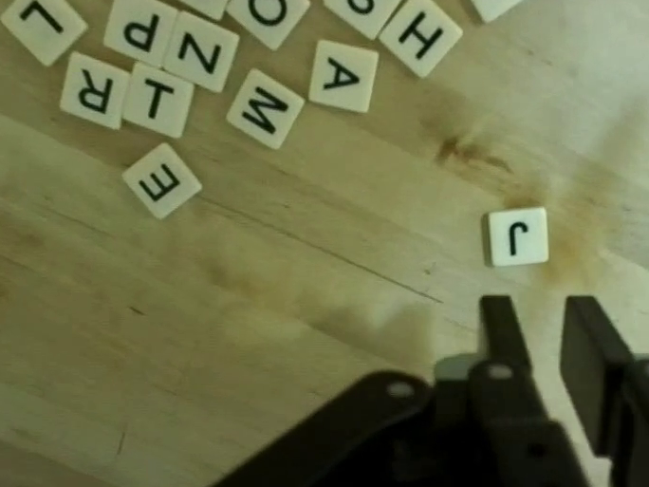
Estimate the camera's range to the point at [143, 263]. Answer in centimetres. Roughly 24.7 centimetres from the viewpoint.
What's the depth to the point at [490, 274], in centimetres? 23.2 centimetres or so.
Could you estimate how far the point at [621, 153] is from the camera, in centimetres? 21.5 centimetres, roughly.
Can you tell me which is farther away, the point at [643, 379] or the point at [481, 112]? Looks like the point at [481, 112].
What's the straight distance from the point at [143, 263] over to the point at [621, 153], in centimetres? Looks like 16.3 centimetres.
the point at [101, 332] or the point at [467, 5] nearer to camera Should be the point at [467, 5].
